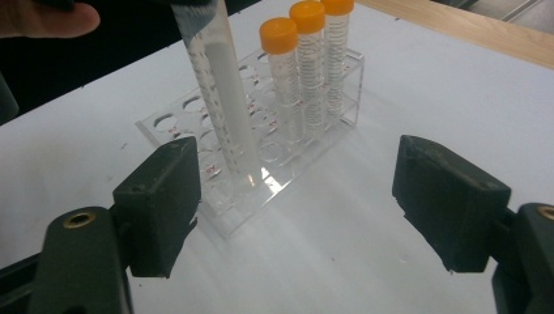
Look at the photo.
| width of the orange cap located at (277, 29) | 2 cm |
